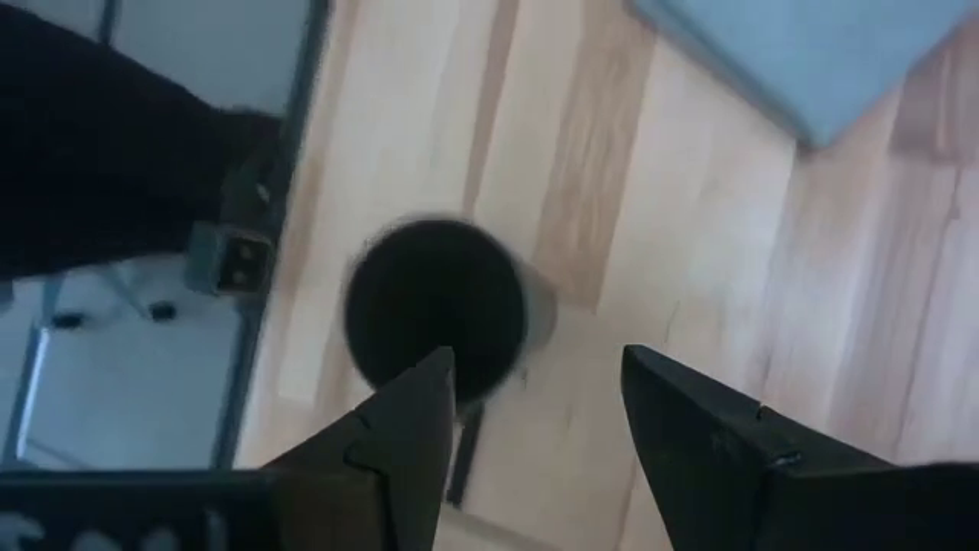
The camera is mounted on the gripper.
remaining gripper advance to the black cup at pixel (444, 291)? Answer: 0.076 metres.
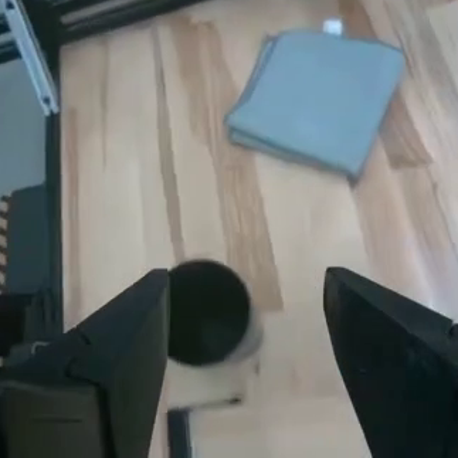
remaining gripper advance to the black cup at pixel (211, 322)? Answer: 0.174 metres.
